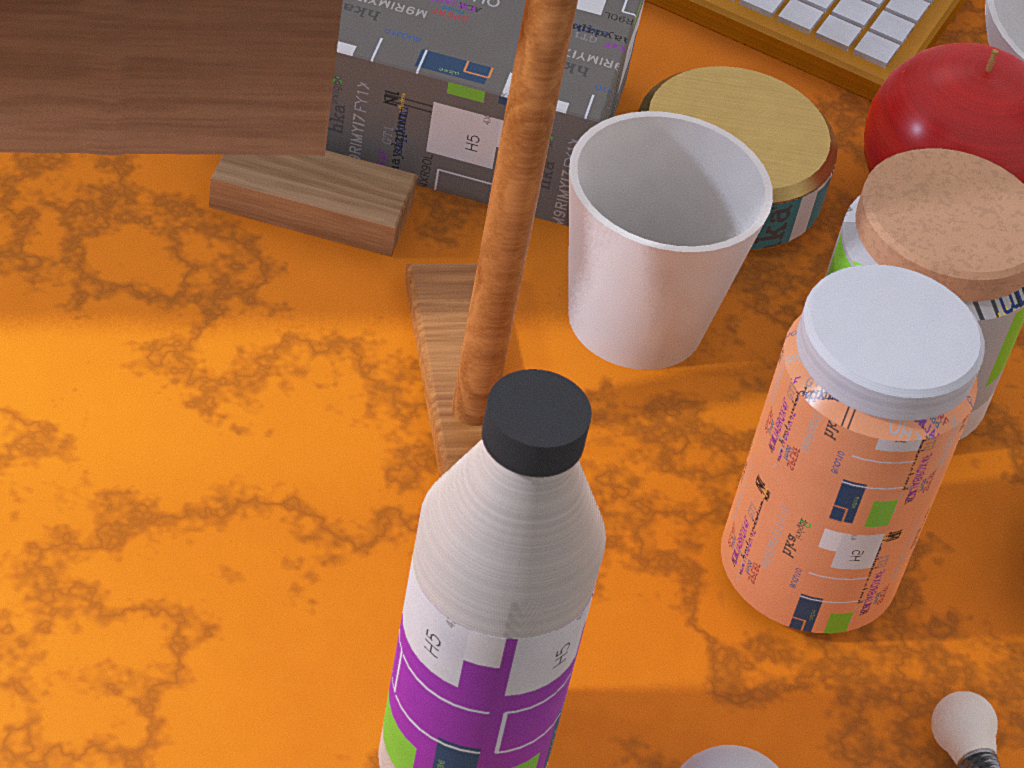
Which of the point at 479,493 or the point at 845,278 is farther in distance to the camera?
the point at 845,278

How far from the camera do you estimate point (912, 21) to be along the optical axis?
1106mm

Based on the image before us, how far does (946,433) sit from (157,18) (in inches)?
11.39

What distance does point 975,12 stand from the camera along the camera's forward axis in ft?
3.753

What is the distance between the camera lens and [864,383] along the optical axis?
781mm

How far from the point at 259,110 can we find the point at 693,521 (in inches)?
9.10

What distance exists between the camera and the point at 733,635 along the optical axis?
2.850ft

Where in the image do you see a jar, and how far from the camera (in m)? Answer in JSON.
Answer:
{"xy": [851, 447], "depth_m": 0.797}

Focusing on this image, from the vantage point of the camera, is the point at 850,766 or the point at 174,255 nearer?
the point at 850,766

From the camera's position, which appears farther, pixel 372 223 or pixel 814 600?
pixel 372 223

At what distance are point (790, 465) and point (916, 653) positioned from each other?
10.3 cm

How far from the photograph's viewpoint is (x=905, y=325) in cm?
80.0

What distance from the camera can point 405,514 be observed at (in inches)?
34.86

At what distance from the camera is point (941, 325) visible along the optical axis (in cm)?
80.3

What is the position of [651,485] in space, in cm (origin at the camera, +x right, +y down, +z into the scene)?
(5.3, 3.8, 91.2)

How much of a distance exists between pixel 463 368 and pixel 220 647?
0.451 ft

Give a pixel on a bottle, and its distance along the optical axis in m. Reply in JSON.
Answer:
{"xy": [498, 588], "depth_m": 0.706}

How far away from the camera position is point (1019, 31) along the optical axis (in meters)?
1.115

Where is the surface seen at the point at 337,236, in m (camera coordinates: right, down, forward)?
(-0.070, -0.059, 0.974)
